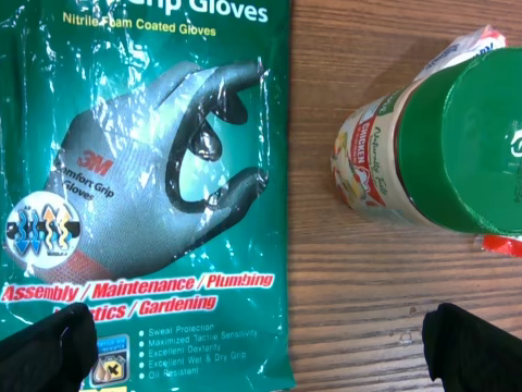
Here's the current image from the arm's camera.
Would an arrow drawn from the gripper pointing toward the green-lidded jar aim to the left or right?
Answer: right
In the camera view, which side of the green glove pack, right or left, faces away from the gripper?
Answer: left
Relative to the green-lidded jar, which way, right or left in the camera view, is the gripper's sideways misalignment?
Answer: left
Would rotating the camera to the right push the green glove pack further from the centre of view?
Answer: yes
